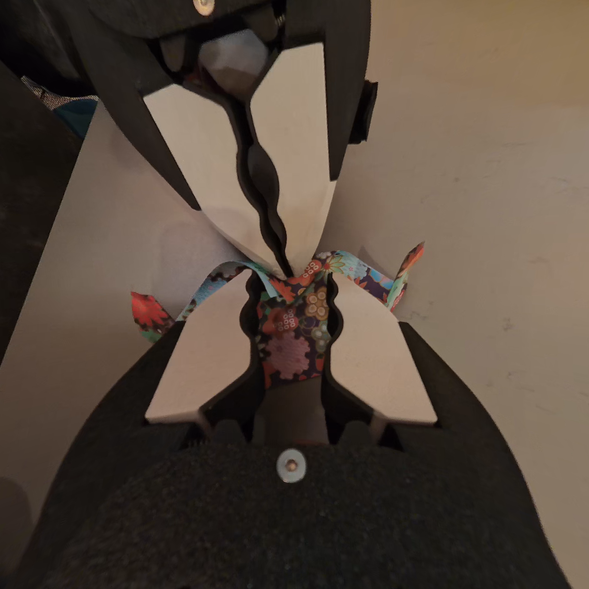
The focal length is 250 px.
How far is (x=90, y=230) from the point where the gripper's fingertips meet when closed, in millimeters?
127

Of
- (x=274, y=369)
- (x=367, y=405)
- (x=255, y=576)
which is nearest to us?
(x=255, y=576)

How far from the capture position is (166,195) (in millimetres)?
155

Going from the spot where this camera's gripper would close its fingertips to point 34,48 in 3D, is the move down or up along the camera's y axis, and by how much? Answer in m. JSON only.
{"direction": "up", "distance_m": 0.167}

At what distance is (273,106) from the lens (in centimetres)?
8.6

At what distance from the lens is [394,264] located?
0.489ft

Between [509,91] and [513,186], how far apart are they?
2.83 inches

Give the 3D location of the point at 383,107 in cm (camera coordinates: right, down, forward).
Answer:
(6.0, -12.7, 16.8)

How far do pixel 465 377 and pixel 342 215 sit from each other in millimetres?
117

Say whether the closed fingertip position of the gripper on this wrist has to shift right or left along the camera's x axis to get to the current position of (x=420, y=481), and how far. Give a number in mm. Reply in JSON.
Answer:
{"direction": "right", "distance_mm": 25}

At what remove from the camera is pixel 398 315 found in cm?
14.4

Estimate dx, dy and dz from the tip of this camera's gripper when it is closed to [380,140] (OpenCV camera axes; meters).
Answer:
(0.057, -0.091, 0.021)

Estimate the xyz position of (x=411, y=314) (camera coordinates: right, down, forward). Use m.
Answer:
(0.068, 0.012, 0.144)

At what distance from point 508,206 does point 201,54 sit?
18.4cm

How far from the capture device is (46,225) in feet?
0.547

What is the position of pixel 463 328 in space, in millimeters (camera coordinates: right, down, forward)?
(98, 20, 143)

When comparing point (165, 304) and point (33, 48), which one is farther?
point (33, 48)

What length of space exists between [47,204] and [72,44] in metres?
0.117

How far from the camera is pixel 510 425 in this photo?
13.3 centimetres

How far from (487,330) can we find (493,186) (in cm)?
9.2

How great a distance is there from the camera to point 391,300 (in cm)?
13.3

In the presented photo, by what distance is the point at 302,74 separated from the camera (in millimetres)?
80

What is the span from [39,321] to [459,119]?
0.953 ft

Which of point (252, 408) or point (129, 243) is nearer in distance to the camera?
point (252, 408)

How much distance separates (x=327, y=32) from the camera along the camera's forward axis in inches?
2.93

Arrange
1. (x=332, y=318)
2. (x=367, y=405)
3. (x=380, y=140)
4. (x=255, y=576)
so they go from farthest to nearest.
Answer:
(x=380, y=140), (x=332, y=318), (x=367, y=405), (x=255, y=576)
